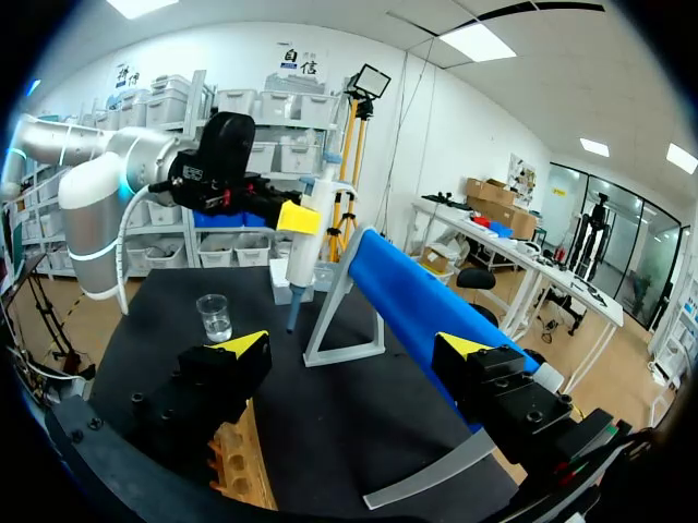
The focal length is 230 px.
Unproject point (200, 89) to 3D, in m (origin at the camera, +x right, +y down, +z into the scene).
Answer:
(-1.138, -1.224, 1.079)

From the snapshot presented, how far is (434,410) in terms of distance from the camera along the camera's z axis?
31.9 cm

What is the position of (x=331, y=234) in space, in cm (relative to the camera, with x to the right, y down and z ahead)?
(-17.8, -15.8, 179.4)

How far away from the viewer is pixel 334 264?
718mm

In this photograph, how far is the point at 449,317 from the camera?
0.548ft

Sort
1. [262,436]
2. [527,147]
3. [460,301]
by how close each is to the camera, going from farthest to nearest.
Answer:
[527,147] → [262,436] → [460,301]

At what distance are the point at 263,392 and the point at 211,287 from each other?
1.221 ft

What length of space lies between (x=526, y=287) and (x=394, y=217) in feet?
5.902

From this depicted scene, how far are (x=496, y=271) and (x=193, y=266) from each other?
3684mm

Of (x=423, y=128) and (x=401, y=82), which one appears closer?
(x=401, y=82)

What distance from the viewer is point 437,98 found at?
2288 millimetres

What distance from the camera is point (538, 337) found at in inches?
62.72

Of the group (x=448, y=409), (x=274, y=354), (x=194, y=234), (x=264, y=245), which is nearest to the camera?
(x=448, y=409)

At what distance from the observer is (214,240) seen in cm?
187.5

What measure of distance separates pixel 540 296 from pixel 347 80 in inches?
119.67

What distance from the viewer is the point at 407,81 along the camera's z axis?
2.073 m

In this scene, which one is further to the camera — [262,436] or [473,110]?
[473,110]

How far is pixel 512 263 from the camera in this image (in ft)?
9.466

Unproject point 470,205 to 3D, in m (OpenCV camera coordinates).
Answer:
(1.707, -0.725, 3.006)

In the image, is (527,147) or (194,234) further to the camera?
(527,147)

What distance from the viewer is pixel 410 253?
2990 mm

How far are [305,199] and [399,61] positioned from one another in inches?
111.81

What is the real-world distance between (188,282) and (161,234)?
1.818m
